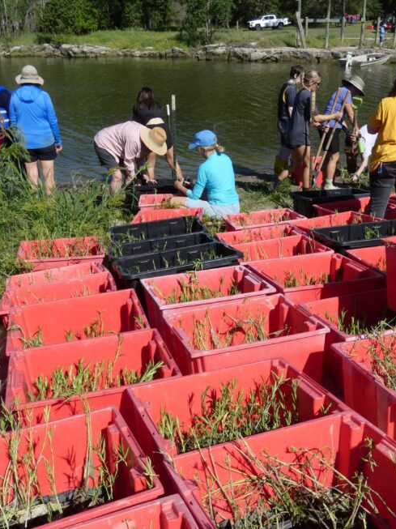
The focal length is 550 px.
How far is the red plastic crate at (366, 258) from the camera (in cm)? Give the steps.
Edges: (345, 254), (385, 254)
Physical size ≈ 31.4 cm
Apparent size = 385 - 345 = 40 px
Distance = focal length × physical size / apparent size = 550 × 31.4 / 40 = 431.8 cm
